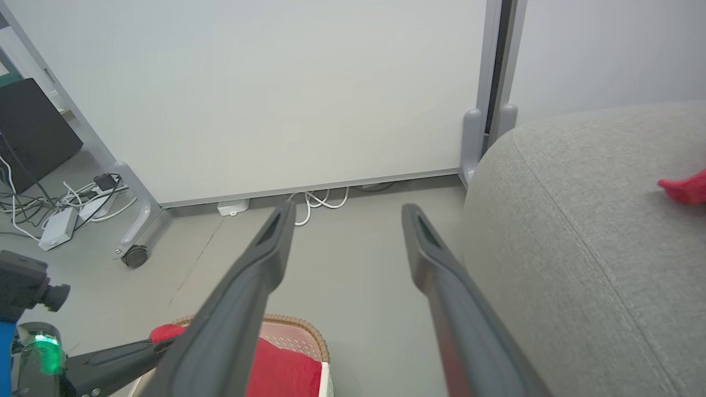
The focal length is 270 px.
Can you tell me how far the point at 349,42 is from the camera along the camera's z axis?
54.4 cm

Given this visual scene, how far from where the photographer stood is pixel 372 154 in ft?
2.326

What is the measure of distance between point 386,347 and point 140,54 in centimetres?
78.7

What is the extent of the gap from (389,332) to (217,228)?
1.977 ft

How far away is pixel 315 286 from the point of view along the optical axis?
0.614m

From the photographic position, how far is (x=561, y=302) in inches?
8.10

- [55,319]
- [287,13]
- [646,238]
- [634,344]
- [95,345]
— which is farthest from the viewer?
[55,319]

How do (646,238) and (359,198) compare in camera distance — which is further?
(359,198)

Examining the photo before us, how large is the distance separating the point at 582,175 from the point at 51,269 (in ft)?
4.376

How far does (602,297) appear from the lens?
0.589ft

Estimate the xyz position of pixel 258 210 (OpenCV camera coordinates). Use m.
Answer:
(-0.296, 0.044, 0.865)

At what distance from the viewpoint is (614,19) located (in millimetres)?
488

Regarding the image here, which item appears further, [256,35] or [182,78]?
[182,78]

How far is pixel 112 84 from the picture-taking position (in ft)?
1.988

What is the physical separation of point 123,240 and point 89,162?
4.086 ft

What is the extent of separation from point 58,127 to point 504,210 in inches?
95.94

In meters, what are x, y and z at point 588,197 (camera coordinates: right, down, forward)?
(0.209, 0.000, 0.230)

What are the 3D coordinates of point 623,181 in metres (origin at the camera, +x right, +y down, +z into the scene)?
(0.238, -0.014, 0.224)

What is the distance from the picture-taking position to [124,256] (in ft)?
2.373

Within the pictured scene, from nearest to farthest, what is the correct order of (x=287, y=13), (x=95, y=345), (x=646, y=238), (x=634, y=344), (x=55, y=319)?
1. (x=634, y=344)
2. (x=646, y=238)
3. (x=287, y=13)
4. (x=95, y=345)
5. (x=55, y=319)

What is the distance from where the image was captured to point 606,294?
17.8 centimetres

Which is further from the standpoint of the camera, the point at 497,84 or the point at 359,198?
the point at 359,198

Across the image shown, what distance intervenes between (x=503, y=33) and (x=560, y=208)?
0.460 metres
